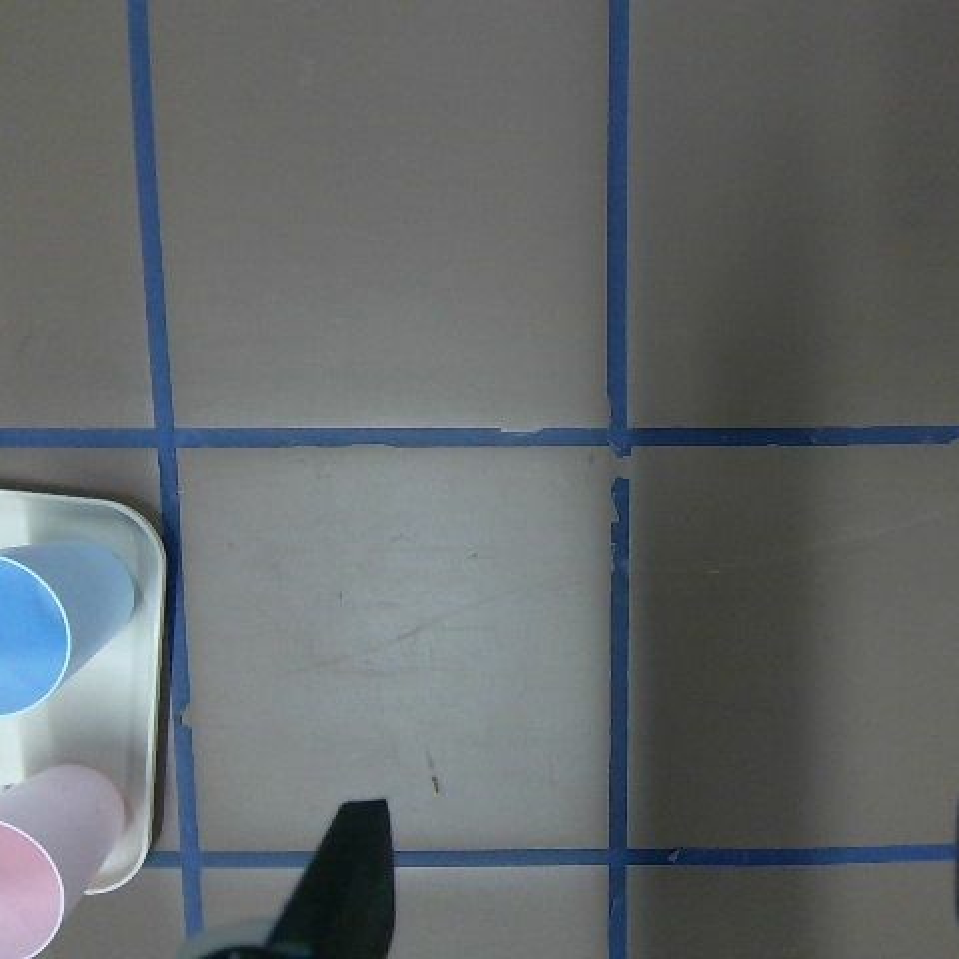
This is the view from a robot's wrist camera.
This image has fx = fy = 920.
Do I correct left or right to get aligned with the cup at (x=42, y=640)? Left, no doubt.
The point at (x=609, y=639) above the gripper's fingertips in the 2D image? Yes.
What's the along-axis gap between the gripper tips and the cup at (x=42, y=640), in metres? Looks like 0.315 metres.
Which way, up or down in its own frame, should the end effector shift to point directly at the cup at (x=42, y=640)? Shift down.
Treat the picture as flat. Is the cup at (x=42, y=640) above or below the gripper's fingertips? The cup at (x=42, y=640) appears above the gripper's fingertips in the picture.
